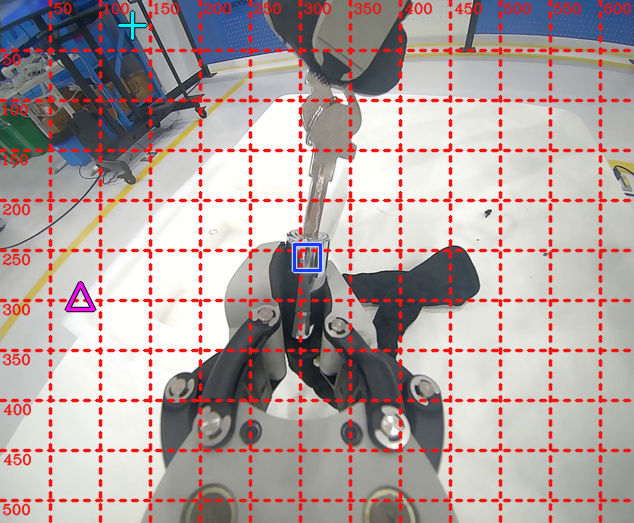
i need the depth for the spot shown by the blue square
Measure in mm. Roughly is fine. 97 mm
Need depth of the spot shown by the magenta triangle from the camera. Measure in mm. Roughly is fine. 1139 mm
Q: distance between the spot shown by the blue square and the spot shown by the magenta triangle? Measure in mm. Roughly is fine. 1546 mm
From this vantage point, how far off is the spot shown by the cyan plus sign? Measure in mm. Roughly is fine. 2035 mm
